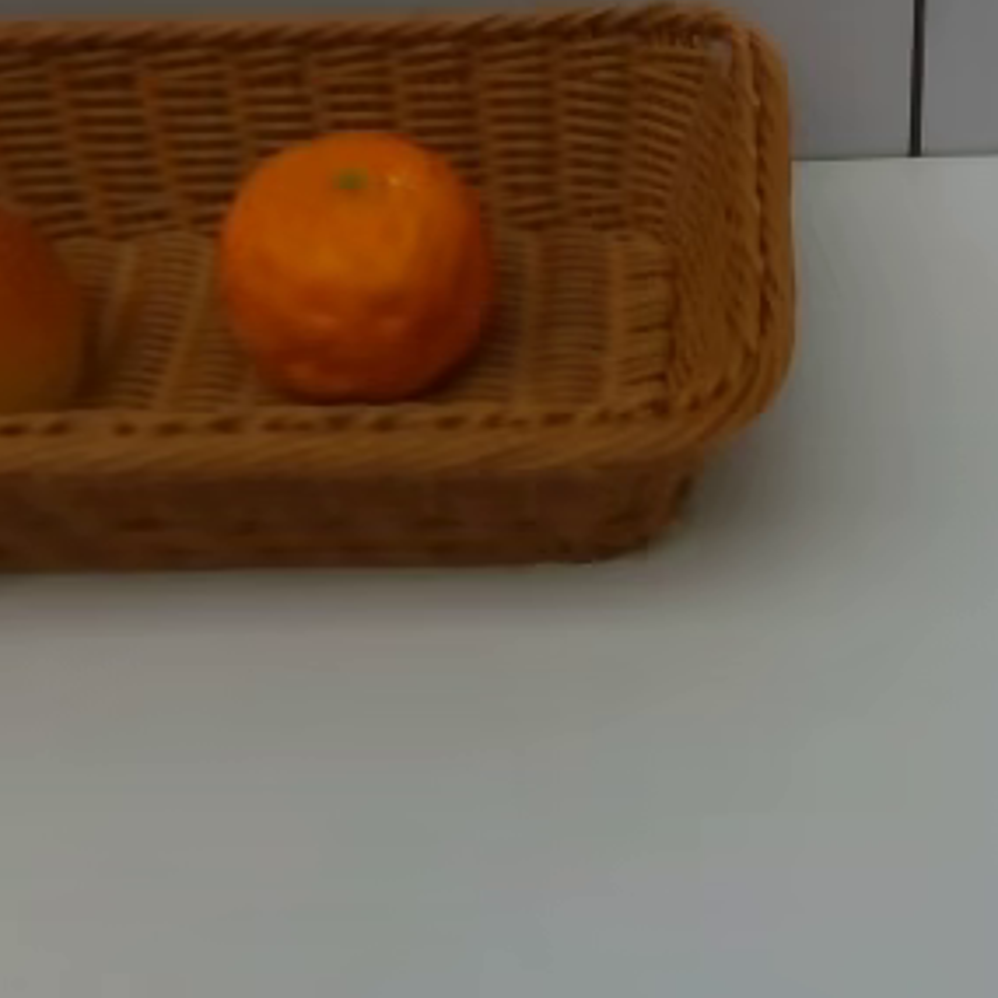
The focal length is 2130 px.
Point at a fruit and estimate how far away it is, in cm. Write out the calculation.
Position in the image: (358, 253)
Opposite edges: (222, 266), (491, 266)
Apparent size = 491 − 222 = 269 px
Actual size ≈ 7.0 cm
Distance from the camera = focal length × actual size ÷ apparent size = 2130 × 7.0 ÷ 269 = 55.4 cm
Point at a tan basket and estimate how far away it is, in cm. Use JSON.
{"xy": [621, 134], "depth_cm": 62.8}
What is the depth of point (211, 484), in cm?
51.1
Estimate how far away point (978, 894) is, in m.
0.472
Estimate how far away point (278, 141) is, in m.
0.627
